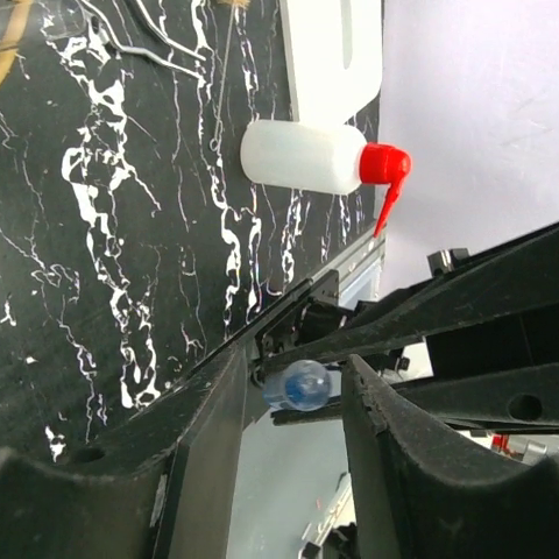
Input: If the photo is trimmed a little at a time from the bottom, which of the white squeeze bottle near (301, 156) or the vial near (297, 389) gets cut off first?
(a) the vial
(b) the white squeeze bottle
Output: (a) the vial
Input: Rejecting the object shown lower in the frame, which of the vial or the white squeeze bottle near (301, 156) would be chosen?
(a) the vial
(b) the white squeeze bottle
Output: (b) the white squeeze bottle
